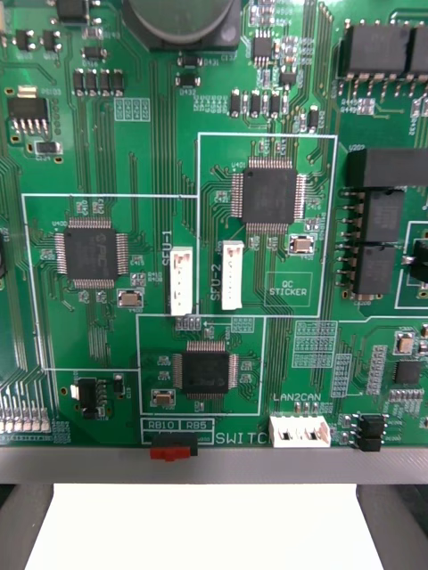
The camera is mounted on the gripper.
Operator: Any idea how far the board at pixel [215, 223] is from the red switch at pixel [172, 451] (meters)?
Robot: 0.049
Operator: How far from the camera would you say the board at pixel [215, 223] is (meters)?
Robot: 0.066
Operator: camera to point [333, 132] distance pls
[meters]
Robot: 0.062
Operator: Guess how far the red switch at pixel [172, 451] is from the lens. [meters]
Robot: 0.074
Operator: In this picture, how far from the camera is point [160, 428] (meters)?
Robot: 0.079
